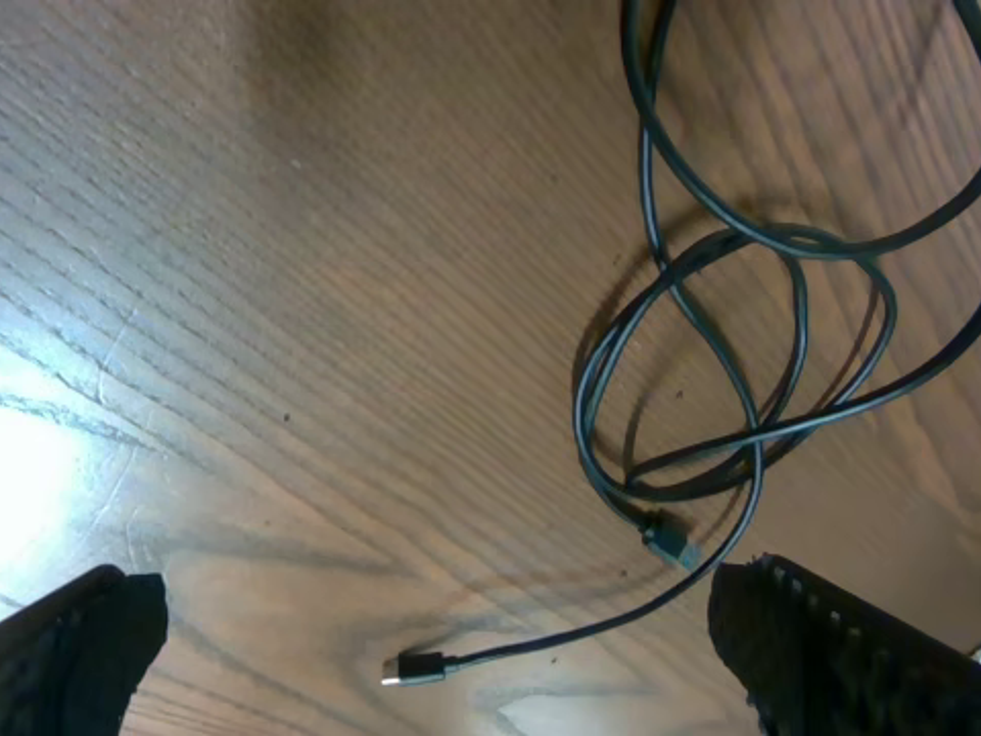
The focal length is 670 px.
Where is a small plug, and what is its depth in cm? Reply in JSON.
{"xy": [415, 667], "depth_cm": 28.7}
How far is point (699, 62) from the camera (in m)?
0.215
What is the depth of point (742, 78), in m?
0.222
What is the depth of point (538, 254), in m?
0.226
